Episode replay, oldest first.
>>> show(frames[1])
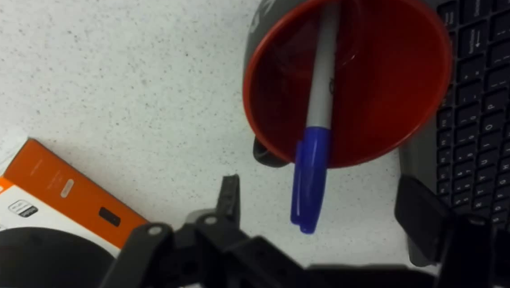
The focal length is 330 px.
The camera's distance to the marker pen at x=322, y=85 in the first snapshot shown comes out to 16.8cm.
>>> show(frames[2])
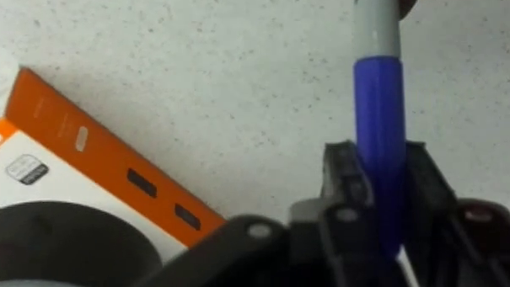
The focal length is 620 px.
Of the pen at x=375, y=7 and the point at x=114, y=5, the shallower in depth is the pen at x=375, y=7.
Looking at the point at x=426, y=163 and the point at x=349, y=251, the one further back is the point at x=426, y=163.
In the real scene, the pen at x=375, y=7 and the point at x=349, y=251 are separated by 7.3cm, point to point.
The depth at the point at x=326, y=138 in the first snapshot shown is 16.2cm.
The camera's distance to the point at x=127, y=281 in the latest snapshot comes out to 31.8cm.
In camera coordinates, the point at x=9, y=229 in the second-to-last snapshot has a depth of 26.5cm.
